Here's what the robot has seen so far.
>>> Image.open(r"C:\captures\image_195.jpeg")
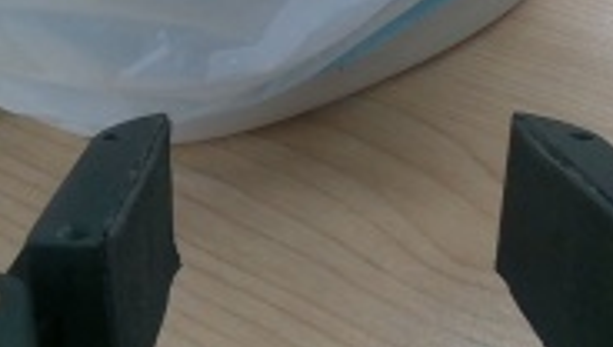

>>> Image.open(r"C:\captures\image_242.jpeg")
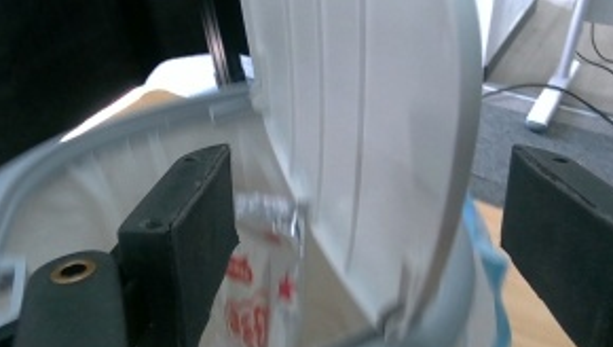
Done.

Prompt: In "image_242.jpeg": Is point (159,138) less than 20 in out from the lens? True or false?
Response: True

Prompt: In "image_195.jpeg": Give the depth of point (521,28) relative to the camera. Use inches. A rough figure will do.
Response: 8 in.

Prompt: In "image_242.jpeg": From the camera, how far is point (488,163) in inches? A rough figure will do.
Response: It's 56 in away.

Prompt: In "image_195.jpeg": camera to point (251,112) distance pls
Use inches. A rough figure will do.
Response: The camera is 7 in from point (251,112).

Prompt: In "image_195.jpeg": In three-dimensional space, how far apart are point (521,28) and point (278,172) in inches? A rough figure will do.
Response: Just about 3 in.

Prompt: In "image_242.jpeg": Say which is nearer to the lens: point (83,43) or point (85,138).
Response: Point (85,138) is closest.

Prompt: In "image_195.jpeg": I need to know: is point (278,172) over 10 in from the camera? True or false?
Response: False

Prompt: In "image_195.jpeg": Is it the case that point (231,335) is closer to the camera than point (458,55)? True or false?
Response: True

